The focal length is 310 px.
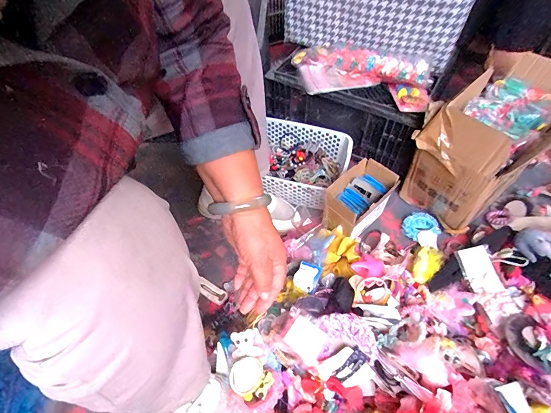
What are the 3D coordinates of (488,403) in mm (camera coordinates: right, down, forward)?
(287, 266, 423)

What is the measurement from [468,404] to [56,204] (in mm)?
545

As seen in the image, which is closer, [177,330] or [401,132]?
[177,330]

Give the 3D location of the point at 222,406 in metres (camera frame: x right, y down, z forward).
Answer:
(-0.082, 0.309, 0.486)

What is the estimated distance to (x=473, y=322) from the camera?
57.6 centimetres

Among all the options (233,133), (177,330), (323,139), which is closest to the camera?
(177,330)

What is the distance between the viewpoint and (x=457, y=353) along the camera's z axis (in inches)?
19.43

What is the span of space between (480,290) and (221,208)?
21.15 inches

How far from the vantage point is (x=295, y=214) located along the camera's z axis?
0.716 meters

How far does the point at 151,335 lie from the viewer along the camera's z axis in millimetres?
219

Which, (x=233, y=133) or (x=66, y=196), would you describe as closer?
(x=66, y=196)

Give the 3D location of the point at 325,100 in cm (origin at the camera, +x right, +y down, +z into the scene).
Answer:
(12.2, -25.9, 76.5)

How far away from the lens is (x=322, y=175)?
772 millimetres

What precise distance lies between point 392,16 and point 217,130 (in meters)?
0.601

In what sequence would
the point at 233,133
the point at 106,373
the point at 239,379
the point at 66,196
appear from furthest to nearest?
the point at 239,379 → the point at 233,133 → the point at 106,373 → the point at 66,196

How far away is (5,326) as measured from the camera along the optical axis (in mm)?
182

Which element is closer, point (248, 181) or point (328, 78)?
point (248, 181)

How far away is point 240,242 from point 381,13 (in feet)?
2.157

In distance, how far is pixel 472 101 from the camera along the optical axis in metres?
0.665

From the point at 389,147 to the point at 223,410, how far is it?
63.6cm

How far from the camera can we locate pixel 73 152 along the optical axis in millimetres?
180

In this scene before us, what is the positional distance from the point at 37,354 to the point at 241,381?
0.342 meters

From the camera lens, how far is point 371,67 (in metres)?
0.718
